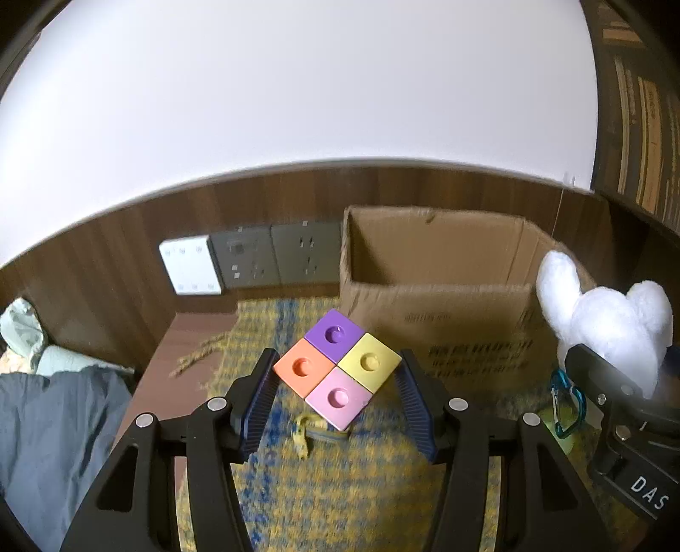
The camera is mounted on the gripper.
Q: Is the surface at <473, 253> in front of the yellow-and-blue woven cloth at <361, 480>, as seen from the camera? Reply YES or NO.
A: NO
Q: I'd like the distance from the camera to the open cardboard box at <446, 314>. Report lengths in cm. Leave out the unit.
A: 16.9
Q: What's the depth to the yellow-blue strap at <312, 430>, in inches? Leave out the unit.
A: 8.3
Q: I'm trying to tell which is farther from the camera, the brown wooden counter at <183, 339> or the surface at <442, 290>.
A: brown wooden counter at <183, 339>
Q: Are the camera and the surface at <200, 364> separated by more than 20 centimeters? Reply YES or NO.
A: YES
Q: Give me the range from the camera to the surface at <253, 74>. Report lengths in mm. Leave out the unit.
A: 229
